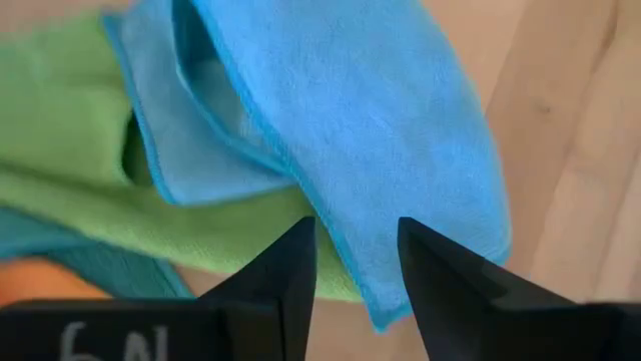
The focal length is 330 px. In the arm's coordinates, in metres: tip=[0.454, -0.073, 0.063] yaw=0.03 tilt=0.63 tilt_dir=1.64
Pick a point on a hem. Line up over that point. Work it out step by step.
Hem: at (346, 263)
Going straight down, the gripper lands at: (342, 245)
Gap right in the image ≈ 0.001 m
Gap up in the image ≈ -0.008 m
Image right, in the arm's axes = (cos(yaw), sin(yaw)) = (cos(0.03), sin(0.03)) = (1.000, 0.030)
Image up, in the arm's axes = (-sin(yaw), cos(yaw)) = (-0.030, 1.000)
Move = gap right × image right + gap up × image up = 0.001 × (1.000, 0.030) + (-0.008) × (-0.030, 1.000) = (0.001, -0.008) m
New position = tip + move = (0.454, -0.073) + (0.001, -0.008) = (0.455, -0.081) m
Length of the move = √(0.001² + (-0.008)²) = 0.008 m
Lined up before moving (within 0.02 m)? 0.008 < 0.02, so yes
